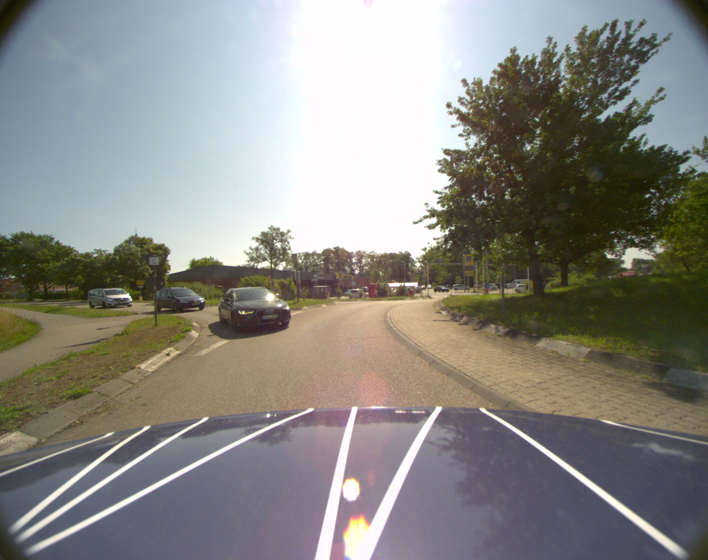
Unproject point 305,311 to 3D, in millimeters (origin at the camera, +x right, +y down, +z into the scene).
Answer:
(-2793, 1606, 13807)

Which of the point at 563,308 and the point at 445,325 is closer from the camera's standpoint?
the point at 445,325

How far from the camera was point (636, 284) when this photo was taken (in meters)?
8.99

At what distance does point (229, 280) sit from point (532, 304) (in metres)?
53.6

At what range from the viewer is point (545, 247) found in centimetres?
819

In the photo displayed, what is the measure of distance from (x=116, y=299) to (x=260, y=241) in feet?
55.7

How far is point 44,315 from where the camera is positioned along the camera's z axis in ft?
59.5

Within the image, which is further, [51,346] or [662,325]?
[51,346]

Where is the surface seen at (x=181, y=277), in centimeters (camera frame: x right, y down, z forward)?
(-3914, -128, 5602)

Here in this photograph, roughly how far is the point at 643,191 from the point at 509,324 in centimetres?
593

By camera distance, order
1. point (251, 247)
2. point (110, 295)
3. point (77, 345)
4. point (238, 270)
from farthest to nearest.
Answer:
point (238, 270) → point (110, 295) → point (251, 247) → point (77, 345)

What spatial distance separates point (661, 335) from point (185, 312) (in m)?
21.2

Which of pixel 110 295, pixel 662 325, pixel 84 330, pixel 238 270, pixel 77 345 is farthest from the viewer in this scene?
pixel 238 270

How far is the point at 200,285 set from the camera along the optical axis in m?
43.9

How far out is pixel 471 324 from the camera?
22.6ft

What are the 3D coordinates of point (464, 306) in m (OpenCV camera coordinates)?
(4.62, 1.02, 10.50)

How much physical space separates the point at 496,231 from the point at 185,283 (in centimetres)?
5084

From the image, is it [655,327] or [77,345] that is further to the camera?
[77,345]

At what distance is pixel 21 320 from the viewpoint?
37.2 feet

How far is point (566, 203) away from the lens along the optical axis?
720 centimetres

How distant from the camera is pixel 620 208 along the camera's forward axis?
6299 mm

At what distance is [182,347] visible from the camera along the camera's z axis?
6.72 metres

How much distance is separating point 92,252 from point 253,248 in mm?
58316
